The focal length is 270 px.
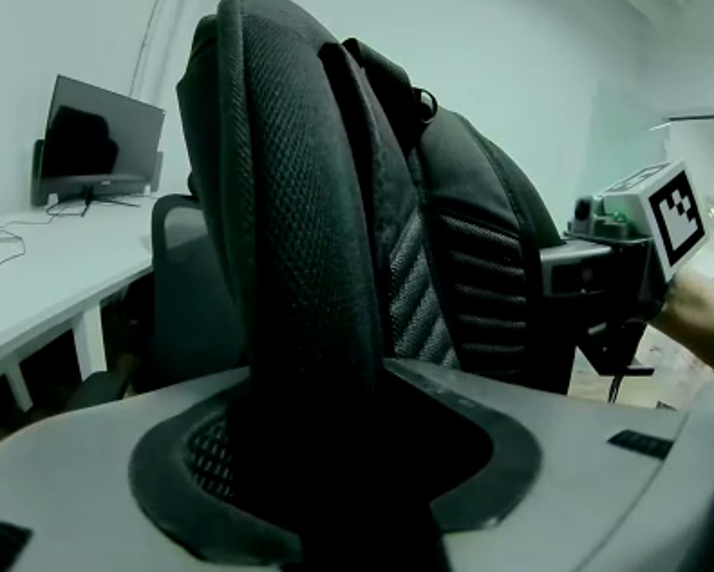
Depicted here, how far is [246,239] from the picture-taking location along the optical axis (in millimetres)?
72

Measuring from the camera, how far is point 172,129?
1339 millimetres

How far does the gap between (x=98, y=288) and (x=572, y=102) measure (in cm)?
313.3

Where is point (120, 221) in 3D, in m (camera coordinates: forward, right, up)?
(0.808, -0.904, 0.210)

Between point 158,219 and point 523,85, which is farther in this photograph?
point 523,85

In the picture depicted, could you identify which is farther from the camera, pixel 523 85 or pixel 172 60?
pixel 523 85

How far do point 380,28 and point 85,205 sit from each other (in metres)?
2.076

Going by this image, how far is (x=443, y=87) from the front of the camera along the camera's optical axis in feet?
5.156

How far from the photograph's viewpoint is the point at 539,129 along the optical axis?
174.0cm

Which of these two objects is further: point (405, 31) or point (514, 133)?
point (514, 133)

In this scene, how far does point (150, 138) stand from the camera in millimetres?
1013

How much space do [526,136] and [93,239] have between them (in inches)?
103.83

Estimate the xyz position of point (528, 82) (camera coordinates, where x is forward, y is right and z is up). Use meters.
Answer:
(1.599, 1.408, 1.524)

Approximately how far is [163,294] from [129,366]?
925 mm

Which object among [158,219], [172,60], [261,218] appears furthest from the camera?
[172,60]

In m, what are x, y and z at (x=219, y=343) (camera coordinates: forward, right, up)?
(0.809, -0.427, -0.192)

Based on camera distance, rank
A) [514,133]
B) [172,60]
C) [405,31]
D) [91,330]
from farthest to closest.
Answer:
[514,133], [405,31], [172,60], [91,330]

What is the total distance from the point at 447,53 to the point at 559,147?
1207 mm

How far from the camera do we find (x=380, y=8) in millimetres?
1318

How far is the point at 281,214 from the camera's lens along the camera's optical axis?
72 mm

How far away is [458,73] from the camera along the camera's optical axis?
1.543 m

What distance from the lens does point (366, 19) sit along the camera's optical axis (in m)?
1.342

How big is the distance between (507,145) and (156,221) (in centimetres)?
223.3
